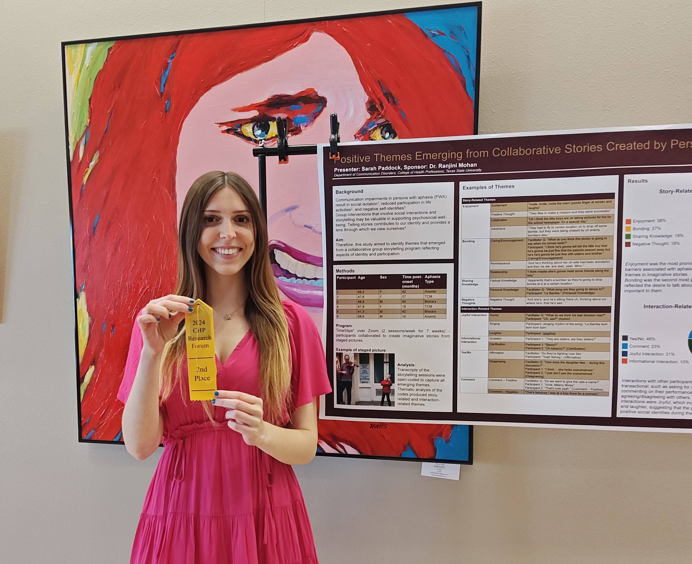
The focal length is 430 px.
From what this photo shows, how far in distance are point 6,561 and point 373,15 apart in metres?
2.11

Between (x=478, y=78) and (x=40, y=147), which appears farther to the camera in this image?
(x=40, y=147)

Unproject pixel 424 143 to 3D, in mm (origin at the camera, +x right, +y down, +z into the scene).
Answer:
(194, -339, 1057)

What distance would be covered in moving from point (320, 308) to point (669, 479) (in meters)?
1.06

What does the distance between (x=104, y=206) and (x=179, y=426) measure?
0.74 meters

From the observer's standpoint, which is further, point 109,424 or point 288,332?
point 109,424

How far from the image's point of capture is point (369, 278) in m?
1.10

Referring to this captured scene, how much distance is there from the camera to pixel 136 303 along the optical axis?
4.27ft

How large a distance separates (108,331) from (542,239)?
4.15ft

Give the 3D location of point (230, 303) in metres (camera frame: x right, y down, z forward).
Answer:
(-0.28, 0.05, 1.03)

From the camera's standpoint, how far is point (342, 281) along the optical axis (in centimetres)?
111

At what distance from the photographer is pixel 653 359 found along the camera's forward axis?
101cm

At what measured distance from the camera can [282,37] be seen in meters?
1.21

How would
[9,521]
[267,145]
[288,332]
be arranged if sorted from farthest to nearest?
[9,521], [267,145], [288,332]

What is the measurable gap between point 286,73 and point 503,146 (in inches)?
24.9

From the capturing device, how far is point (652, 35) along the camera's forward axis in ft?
3.66

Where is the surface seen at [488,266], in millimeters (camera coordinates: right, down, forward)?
(349, -38, 1052)

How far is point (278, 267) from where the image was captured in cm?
124

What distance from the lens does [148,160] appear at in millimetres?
1276

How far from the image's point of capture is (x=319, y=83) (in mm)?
1201

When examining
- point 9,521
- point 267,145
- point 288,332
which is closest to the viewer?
point 288,332

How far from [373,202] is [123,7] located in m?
1.01
